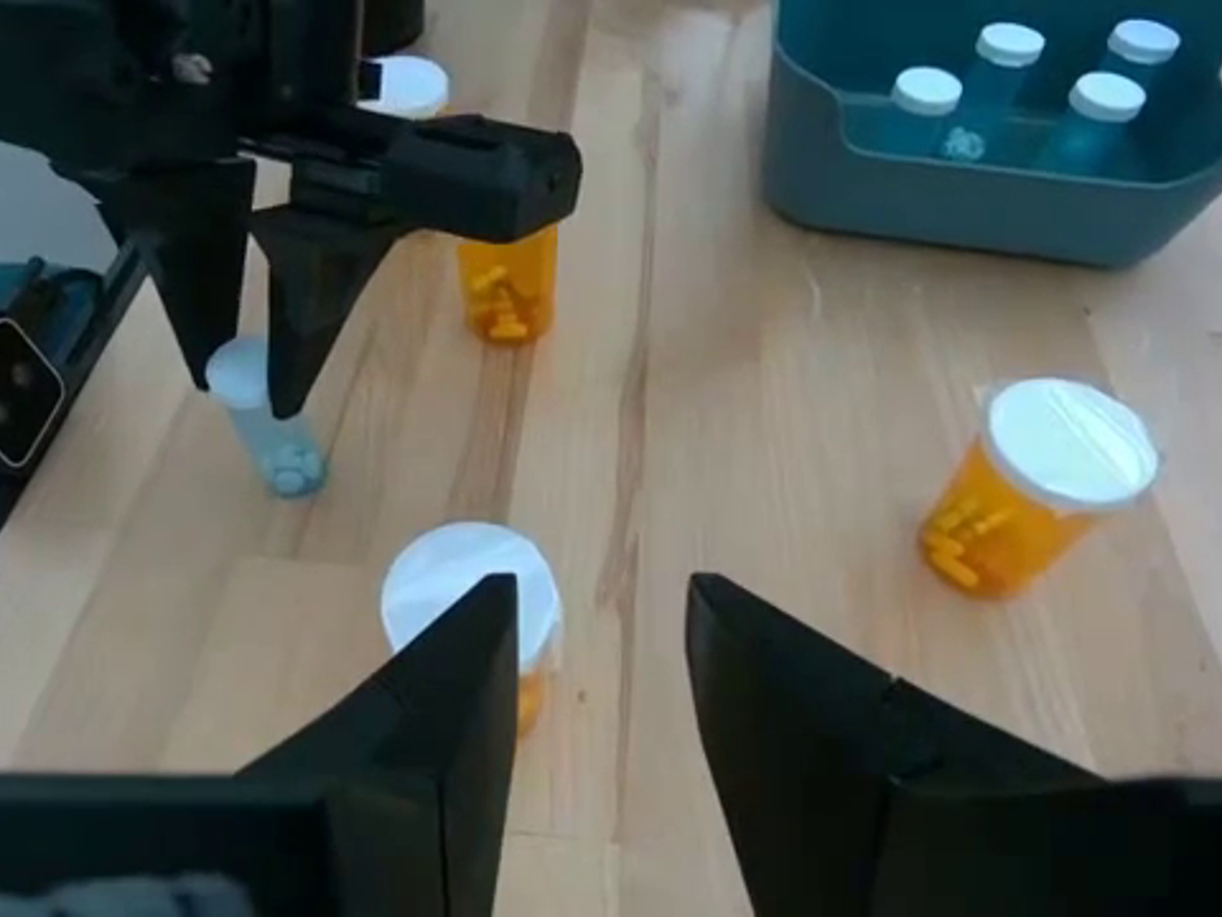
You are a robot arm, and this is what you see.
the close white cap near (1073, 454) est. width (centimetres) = 4.5
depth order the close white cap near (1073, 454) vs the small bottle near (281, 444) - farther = small bottle
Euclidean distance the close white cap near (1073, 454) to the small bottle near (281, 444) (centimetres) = 24.2
